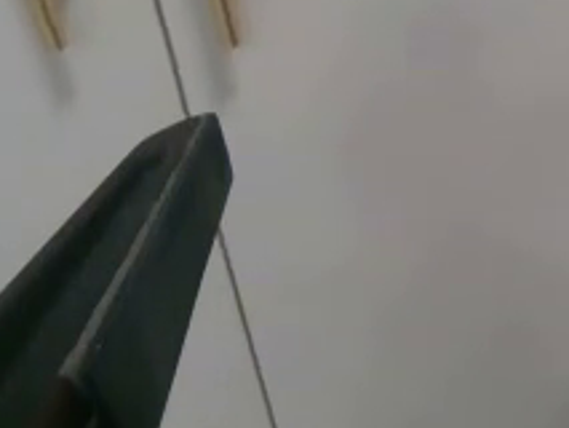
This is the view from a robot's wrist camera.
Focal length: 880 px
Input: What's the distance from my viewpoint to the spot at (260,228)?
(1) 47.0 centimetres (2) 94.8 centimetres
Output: 1
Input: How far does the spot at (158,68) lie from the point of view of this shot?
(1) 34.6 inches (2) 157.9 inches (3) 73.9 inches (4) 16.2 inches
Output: 4
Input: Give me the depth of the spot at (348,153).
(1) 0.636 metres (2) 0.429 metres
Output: 2
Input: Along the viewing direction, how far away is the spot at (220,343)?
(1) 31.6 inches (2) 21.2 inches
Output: 2
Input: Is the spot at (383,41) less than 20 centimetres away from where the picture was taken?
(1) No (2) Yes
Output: 1
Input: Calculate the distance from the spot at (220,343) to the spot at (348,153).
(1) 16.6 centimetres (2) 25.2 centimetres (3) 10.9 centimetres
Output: 1
